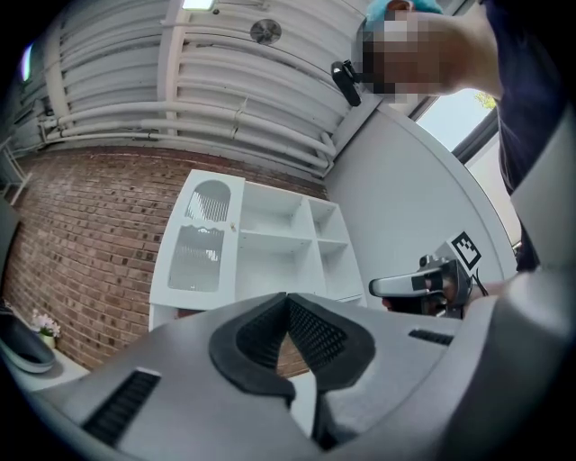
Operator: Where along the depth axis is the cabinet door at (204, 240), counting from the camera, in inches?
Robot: 19.4
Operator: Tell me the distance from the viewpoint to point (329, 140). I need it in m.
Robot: 1.331
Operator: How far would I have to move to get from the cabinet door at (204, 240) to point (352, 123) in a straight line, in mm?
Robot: 1666
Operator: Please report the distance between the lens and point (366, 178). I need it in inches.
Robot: 43.7
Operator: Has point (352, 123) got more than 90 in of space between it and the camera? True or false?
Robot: false
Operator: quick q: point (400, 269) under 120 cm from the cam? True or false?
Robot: true
